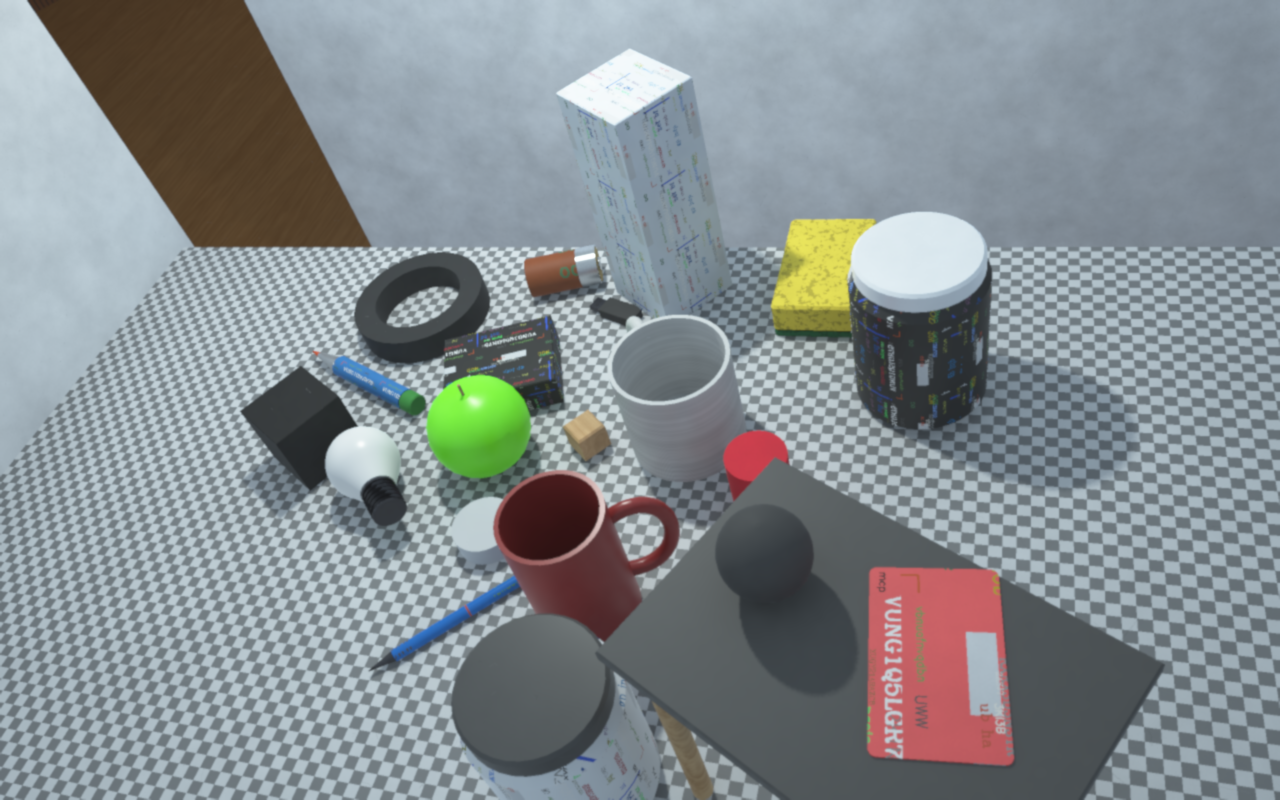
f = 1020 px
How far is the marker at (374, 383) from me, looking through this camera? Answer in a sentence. The z-distance from the camera to the marker at (374, 383) is 81.7 centimetres.
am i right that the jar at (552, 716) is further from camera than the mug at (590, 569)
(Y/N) N
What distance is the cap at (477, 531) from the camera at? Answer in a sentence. The depth of the cap at (477, 531) is 69.3 centimetres.
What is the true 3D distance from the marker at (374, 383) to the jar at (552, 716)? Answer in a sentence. The distance of the marker at (374, 383) from the jar at (552, 716) is about 41.0 centimetres.
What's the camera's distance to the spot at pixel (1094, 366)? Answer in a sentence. Relative to the camera, the spot at pixel (1094, 366) sits at a depth of 69.6 centimetres.
